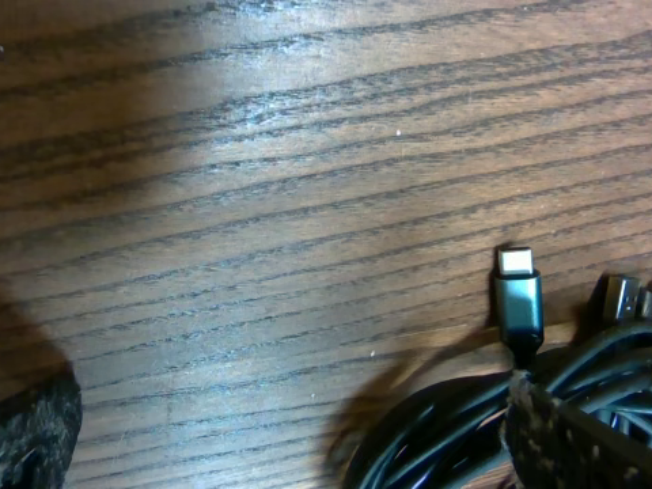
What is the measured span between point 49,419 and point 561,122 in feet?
0.438

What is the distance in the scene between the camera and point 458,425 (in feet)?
0.372

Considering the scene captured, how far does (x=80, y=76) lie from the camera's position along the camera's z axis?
0.073m

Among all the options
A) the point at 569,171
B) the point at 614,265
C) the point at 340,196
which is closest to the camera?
the point at 340,196

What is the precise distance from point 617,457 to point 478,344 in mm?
67

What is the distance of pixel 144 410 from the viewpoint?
0.101 m

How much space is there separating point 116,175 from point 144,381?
4.8 centimetres

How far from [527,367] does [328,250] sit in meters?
0.071

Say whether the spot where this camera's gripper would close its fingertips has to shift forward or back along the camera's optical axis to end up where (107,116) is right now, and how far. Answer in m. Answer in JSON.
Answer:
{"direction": "back", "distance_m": 0.018}

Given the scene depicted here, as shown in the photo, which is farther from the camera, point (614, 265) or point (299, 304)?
point (614, 265)

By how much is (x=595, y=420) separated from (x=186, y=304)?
8.0 cm

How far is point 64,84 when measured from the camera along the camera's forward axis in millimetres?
72

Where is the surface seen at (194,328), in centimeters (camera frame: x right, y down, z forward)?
(-3.0, 1.9, 9.8)

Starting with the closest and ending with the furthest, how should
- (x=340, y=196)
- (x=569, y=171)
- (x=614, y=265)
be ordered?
(x=340, y=196) → (x=569, y=171) → (x=614, y=265)

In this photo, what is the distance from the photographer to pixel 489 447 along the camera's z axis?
0.375 ft

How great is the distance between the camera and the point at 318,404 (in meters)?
0.120

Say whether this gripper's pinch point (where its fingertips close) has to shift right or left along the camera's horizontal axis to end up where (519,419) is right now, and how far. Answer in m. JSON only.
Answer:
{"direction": "right", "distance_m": 0.047}

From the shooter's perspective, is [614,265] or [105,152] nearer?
[105,152]

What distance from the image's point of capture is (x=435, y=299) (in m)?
0.121

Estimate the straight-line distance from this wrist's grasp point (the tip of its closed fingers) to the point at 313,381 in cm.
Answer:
2.2

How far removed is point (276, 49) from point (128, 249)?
0.049 metres

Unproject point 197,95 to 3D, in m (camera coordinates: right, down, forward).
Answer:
(-0.024, -0.028, 0.081)

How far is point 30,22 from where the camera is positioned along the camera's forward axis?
67 mm

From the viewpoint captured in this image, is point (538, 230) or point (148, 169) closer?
point (148, 169)

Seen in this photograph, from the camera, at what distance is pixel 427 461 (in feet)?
0.372

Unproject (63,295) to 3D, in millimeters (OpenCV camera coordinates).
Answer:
(-53, 10, 85)

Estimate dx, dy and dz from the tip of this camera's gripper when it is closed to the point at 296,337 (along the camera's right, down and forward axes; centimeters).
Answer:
(-0.1, -1.1, 1.4)
